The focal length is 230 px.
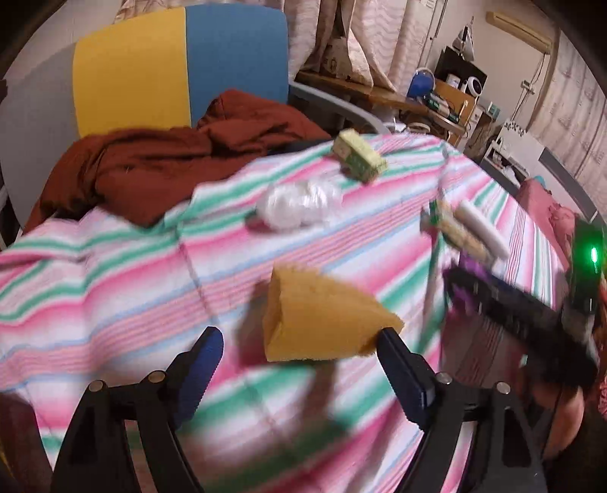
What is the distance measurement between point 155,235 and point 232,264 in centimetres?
7.5

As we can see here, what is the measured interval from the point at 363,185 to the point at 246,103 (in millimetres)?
345

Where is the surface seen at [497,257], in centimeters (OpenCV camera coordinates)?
(24.7, -0.9, 21.1)

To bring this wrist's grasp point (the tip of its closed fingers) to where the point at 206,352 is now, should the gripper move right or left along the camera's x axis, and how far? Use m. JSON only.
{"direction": "left", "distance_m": 0.040}

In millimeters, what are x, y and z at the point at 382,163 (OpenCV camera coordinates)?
(102, -124, 251)

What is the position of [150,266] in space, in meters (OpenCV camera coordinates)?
(-0.114, 0.001, 0.153)

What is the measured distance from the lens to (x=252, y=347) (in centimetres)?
13.5

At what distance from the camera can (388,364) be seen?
0.093 metres

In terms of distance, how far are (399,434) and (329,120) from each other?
96.9 cm

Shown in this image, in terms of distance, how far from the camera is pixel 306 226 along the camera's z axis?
0.679 ft

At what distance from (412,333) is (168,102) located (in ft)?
2.626

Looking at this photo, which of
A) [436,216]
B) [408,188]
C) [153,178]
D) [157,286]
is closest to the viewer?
[157,286]

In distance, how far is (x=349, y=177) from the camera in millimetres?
271

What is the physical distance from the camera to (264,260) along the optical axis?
6.94 inches

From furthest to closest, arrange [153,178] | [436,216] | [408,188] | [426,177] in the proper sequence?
[426,177], [408,188], [436,216], [153,178]

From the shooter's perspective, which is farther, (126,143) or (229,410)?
(126,143)

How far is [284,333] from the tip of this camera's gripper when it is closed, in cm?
3.0

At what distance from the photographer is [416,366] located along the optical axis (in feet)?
0.247

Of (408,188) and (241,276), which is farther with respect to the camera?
(408,188)

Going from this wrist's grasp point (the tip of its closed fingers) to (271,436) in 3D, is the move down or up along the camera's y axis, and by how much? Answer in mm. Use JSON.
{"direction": "down", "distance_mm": 60}

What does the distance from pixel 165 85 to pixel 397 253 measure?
0.756 meters

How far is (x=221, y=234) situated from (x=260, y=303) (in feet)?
0.225

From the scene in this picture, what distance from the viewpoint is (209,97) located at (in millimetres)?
561

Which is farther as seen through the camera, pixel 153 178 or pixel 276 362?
pixel 153 178

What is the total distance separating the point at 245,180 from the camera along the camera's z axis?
0.720 feet

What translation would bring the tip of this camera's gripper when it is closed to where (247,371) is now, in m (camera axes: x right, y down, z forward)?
(-0.030, 0.028, -0.006)

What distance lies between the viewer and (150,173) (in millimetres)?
171
